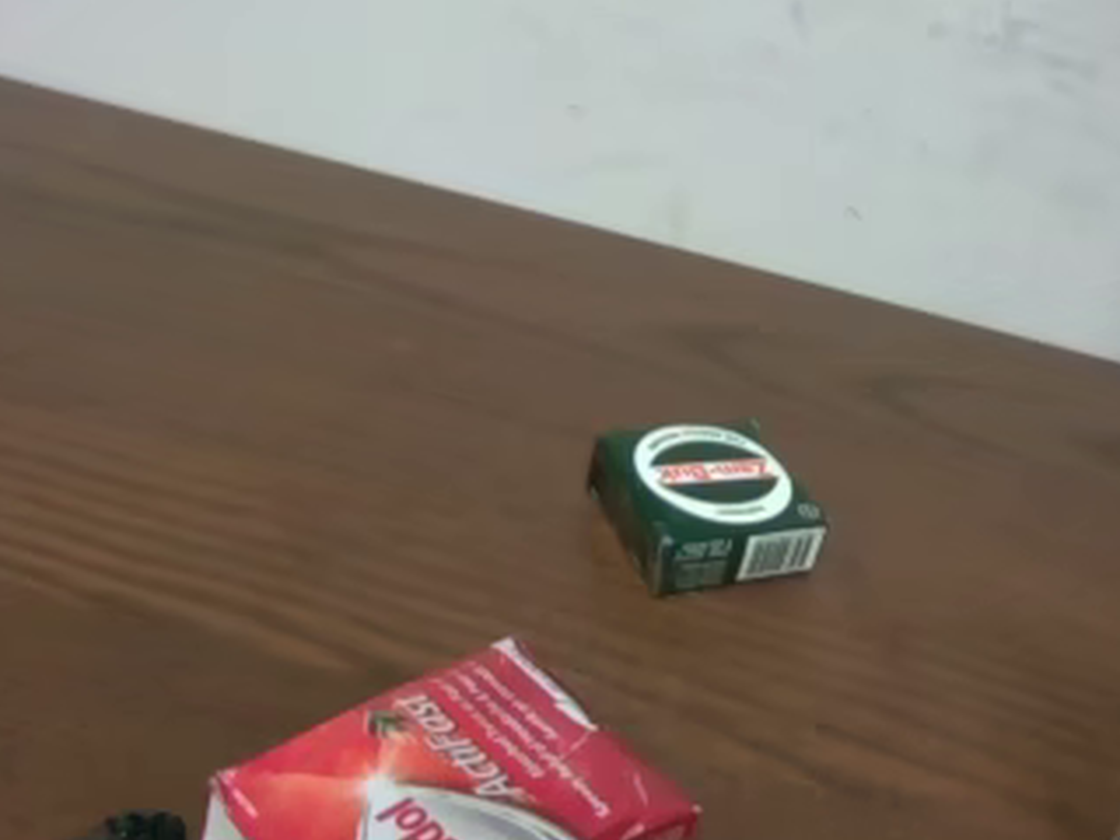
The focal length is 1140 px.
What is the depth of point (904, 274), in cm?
61.1
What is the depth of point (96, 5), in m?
0.585
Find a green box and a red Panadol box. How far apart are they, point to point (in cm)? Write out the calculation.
Green box: at (715, 512), depth ≈ 37.5 cm
Red Panadol box: at (449, 827), depth ≈ 24.1 cm
Difference across the image ≈ 8.3 cm
Depth difference = 37.5 − 24.1 = 13.4 cm
Straight-line distance = √(difference across the image² + depth difference²) = √(8.3² + 13.4²) = 15.8 cm
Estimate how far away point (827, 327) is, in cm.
57.9
